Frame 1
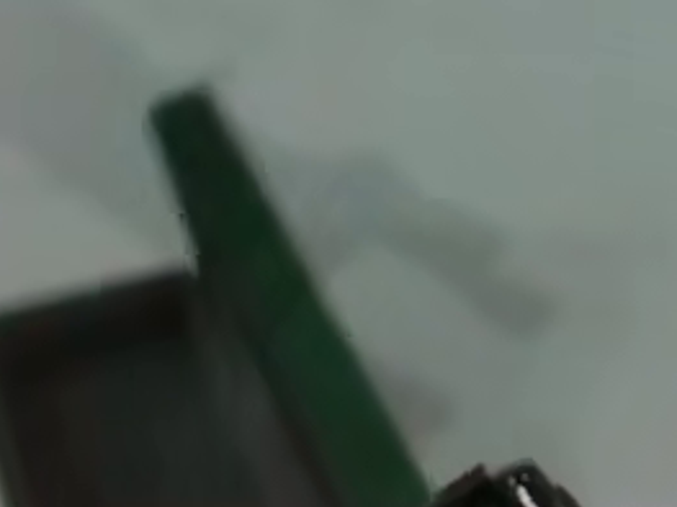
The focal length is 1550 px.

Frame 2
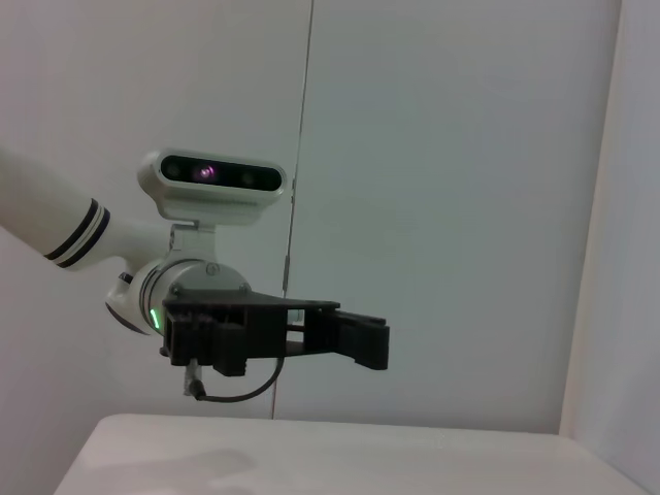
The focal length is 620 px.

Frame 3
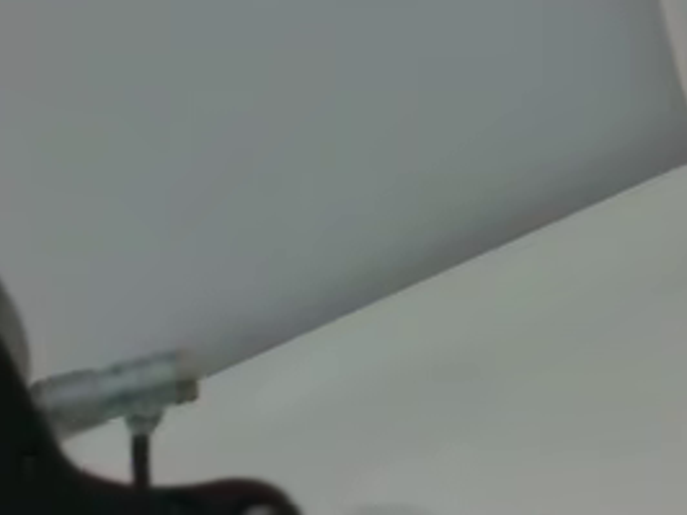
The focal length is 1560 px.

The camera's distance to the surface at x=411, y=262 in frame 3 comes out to 78.0 cm.
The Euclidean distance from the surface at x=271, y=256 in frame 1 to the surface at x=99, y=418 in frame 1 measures 8.1 cm.
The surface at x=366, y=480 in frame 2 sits 60.8 cm from the camera.
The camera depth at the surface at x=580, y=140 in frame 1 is 49.4 cm.
